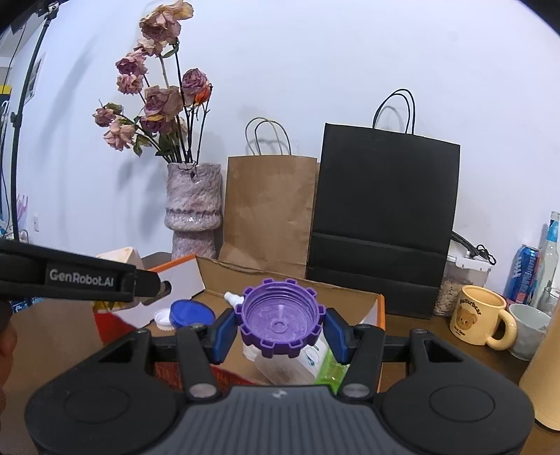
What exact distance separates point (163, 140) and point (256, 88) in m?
0.247

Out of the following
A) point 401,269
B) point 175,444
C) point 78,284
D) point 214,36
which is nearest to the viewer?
point 175,444

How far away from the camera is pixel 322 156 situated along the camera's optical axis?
0.429m

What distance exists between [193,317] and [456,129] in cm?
62.4

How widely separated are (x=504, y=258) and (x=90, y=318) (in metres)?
0.852

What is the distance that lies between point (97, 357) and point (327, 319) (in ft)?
0.349

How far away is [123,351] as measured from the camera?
7.3 cm

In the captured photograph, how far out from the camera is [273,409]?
50 millimetres

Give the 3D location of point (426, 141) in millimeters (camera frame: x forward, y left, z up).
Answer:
(366, -248, 190)

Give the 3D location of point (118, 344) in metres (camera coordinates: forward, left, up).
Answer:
(0.073, 0.056, -0.032)

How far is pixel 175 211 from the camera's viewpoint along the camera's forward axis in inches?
20.27

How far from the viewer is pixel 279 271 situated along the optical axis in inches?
20.75

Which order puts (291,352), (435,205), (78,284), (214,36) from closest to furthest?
(78,284), (291,352), (435,205), (214,36)

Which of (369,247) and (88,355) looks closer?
(88,355)

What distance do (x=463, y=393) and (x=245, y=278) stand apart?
1.307 ft

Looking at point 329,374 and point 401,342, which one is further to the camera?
point 329,374

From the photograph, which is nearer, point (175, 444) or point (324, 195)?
point (175, 444)

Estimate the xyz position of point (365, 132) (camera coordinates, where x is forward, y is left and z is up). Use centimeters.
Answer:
(39.8, -14.6, 20.7)

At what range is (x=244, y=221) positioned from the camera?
55.1 cm

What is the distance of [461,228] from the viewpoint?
1.557 feet

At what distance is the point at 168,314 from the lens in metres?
0.347

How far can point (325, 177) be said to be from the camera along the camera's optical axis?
43.4 centimetres

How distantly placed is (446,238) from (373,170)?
0.175 metres
